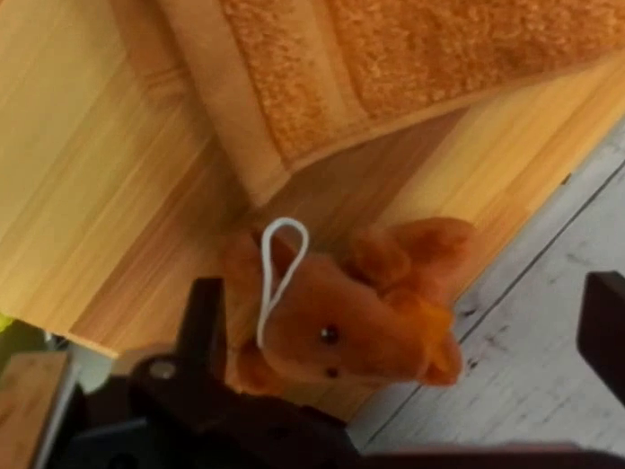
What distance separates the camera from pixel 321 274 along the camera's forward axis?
0.18m

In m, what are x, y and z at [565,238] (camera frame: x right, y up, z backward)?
(0.080, -0.001, -0.210)

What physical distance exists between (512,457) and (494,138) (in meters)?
0.13

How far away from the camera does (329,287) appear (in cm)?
18.0

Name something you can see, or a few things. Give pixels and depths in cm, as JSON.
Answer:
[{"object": "folded orange towel", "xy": [486, 4], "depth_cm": 15.8}, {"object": "reddish-brown plush toy", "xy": [344, 318], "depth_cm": 17.7}]

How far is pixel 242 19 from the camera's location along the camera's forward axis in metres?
0.15

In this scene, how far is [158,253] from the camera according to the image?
18.6 centimetres

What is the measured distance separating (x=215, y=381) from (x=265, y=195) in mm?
70

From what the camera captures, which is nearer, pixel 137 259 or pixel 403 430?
pixel 137 259

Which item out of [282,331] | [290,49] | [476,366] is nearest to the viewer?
[290,49]

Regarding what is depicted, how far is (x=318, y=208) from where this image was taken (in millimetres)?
195

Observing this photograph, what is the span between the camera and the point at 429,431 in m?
0.22

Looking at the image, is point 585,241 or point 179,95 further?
point 585,241

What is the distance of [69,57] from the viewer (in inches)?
6.05

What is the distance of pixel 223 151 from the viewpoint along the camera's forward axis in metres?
0.18

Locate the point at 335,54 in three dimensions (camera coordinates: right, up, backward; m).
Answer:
(0.006, 0.044, -0.160)

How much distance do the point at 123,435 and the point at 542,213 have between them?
0.16 meters

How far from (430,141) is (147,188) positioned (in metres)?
0.08
